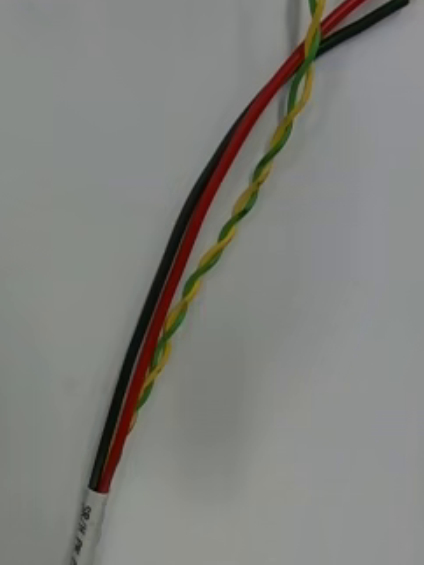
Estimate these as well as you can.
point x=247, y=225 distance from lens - 125mm
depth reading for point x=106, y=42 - 118mm
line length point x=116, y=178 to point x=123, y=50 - 20mm
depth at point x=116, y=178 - 121mm
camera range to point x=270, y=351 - 129mm
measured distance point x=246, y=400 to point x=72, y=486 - 37mm
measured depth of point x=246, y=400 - 130mm
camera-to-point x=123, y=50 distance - 118mm
